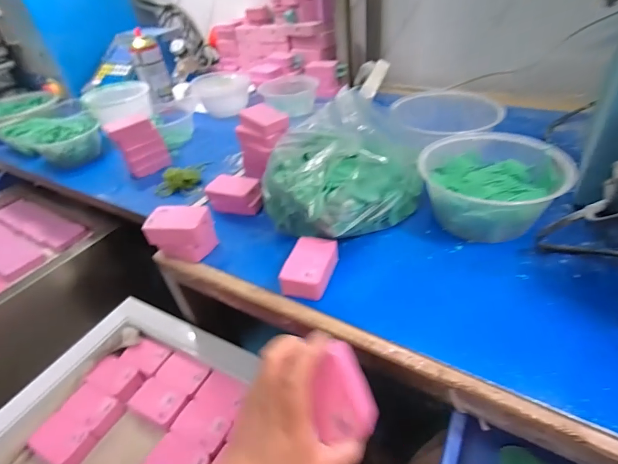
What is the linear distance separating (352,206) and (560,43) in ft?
1.879

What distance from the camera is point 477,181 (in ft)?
1.490

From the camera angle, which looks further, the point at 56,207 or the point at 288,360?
the point at 56,207

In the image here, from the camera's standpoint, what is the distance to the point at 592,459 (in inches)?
11.23

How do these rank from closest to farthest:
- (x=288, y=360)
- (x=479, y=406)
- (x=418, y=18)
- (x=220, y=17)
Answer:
(x=288, y=360)
(x=479, y=406)
(x=418, y=18)
(x=220, y=17)

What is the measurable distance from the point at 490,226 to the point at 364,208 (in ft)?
0.477

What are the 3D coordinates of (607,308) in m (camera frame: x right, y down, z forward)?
(0.285, 0.074, 0.350)

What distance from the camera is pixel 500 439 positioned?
38.9 cm

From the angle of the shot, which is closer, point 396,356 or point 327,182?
point 396,356

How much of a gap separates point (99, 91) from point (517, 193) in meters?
0.847

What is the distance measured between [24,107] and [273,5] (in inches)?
25.33

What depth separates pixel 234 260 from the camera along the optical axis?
18.66 inches

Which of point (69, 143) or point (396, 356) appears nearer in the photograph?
point (396, 356)

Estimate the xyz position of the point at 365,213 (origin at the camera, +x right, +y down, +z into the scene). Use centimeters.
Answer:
(6.7, -2.2, 43.8)

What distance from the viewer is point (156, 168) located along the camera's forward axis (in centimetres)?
69.0

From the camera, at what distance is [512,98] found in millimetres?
754

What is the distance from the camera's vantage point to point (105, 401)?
52.0 cm

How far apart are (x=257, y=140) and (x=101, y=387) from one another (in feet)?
1.383

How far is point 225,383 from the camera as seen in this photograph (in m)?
0.527

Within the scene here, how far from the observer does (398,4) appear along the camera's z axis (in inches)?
31.59

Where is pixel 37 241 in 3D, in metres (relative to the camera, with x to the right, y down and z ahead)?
(-0.553, 0.020, 0.765)

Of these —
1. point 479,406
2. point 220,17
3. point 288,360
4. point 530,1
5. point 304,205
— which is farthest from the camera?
point 220,17

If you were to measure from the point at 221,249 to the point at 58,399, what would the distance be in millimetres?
320
